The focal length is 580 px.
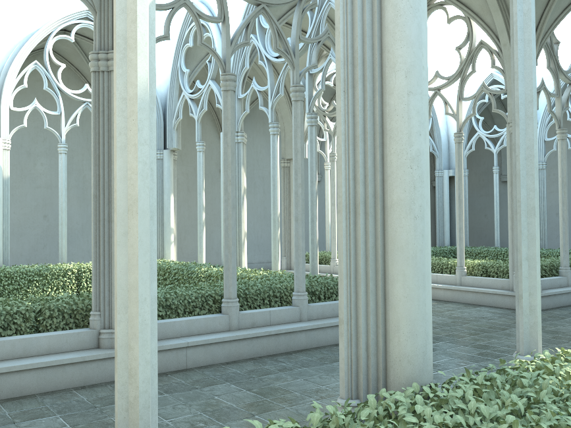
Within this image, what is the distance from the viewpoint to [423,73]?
11.6 ft

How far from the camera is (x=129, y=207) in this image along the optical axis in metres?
2.72

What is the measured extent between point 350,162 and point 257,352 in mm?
5263

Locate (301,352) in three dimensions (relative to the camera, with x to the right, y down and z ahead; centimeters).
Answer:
(23, 202, 852)

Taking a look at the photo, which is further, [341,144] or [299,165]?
[299,165]

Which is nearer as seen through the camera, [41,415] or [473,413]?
[473,413]

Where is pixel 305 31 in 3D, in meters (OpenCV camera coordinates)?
(0.58, -5.21, 16.73)

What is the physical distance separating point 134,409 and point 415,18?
2.67 m

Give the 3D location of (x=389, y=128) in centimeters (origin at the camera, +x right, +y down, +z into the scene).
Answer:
(63, -51, 353)

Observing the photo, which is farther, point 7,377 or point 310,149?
point 310,149

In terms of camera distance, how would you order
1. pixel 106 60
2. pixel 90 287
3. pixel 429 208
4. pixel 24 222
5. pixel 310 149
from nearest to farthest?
pixel 429 208
pixel 106 60
pixel 310 149
pixel 90 287
pixel 24 222

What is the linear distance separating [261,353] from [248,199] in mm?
15676

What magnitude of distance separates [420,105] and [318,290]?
663cm

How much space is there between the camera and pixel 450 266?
587 inches

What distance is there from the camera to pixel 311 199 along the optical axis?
453 inches

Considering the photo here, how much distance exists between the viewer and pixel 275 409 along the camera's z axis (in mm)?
5906

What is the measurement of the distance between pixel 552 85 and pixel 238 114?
14338 mm

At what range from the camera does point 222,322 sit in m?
8.26

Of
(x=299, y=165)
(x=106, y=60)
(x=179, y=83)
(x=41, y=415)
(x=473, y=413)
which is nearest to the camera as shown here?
(x=473, y=413)

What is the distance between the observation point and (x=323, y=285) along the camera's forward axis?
32.6 feet

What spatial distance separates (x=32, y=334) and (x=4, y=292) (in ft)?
24.4

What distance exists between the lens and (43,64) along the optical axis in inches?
748

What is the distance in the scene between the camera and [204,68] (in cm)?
2087
